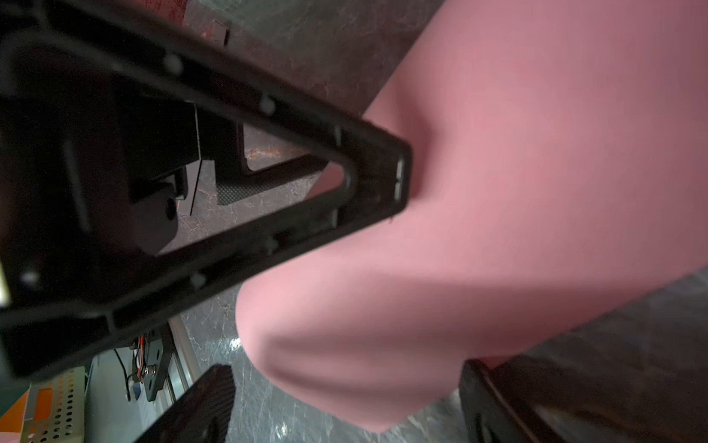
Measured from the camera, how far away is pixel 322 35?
18.3cm

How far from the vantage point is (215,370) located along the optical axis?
8.7cm

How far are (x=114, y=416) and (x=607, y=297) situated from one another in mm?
612

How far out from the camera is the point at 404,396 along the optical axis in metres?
0.113

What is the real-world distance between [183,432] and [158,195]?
0.223 feet

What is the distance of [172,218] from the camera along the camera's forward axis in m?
0.106

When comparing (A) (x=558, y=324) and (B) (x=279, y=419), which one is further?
(B) (x=279, y=419)

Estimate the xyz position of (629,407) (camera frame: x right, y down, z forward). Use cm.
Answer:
(6.9, 4.3, 7.6)

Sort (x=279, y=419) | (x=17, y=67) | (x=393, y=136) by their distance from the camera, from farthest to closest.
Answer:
(x=279, y=419) > (x=393, y=136) > (x=17, y=67)

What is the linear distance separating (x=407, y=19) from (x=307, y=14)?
0.096 metres

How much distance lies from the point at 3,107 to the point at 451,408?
0.435 feet

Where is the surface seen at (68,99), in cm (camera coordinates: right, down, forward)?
(-4.6, -1.8, 4.4)

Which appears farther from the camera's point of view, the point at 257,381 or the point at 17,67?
the point at 257,381

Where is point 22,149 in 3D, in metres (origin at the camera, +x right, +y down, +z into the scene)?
(-0.053, -0.011, 0.043)

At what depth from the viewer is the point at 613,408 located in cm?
7.7

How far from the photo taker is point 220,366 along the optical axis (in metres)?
0.089

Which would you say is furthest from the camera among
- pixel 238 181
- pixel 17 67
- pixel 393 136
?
pixel 238 181

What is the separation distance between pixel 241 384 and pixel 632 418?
0.201 meters

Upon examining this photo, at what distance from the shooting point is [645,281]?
0.075 metres

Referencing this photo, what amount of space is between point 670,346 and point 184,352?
0.329 metres

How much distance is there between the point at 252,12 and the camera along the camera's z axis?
264 mm

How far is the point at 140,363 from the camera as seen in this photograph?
329mm

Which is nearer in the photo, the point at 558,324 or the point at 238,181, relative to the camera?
the point at 558,324
